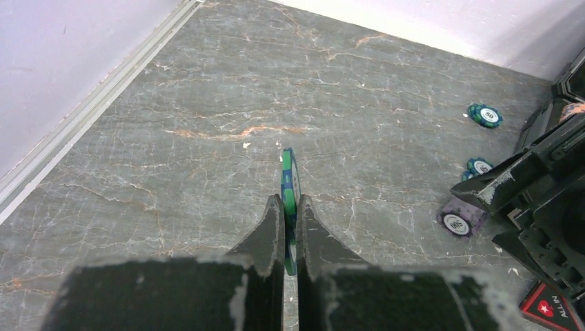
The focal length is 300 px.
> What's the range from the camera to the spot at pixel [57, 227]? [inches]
11.4in.
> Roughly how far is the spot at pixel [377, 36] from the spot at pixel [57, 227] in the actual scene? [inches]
20.9in.
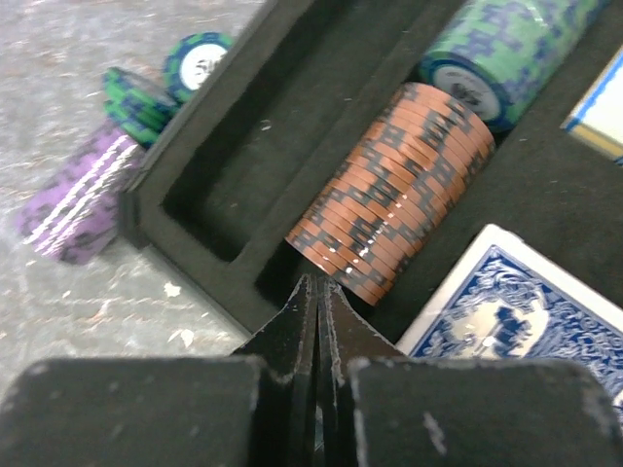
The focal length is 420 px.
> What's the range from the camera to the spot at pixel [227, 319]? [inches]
6.1in.
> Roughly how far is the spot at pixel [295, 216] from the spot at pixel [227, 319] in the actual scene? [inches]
1.8in.
